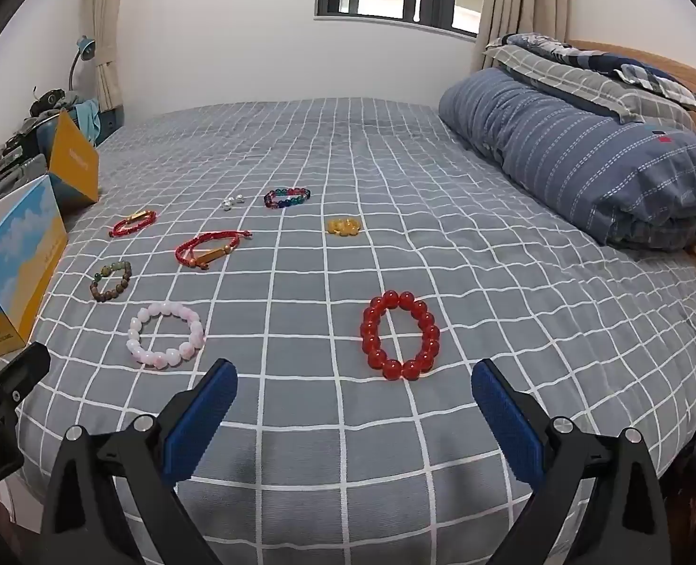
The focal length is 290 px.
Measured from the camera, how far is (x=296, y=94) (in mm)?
1025

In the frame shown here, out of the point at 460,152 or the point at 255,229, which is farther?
the point at 460,152

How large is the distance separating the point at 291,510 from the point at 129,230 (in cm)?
38.3

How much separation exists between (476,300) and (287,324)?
16.8 centimetres

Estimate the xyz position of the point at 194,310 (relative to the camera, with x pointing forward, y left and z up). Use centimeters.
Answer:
(22.2, 13.0, -2.4)

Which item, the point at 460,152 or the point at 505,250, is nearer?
the point at 505,250

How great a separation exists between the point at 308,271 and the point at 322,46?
1141 millimetres

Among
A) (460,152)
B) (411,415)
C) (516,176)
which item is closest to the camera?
(411,415)

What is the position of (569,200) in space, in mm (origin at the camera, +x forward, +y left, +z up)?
(360, -360, 134)

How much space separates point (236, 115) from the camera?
0.906m

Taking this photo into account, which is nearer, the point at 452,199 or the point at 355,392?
the point at 355,392

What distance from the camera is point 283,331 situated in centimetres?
21.5

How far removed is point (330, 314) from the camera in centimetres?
23.3

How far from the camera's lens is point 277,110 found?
3.068ft

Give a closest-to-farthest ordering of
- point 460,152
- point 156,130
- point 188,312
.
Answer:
point 188,312
point 460,152
point 156,130

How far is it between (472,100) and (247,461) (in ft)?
3.098

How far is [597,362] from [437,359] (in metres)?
0.163

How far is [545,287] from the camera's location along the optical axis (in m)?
0.265

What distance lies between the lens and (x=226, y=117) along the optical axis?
2.930 ft

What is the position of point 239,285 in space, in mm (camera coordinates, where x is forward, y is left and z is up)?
(249, 97, -3)

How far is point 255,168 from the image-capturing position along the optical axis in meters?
0.526

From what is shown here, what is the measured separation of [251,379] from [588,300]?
0.343m

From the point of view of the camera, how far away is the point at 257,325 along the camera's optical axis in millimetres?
216
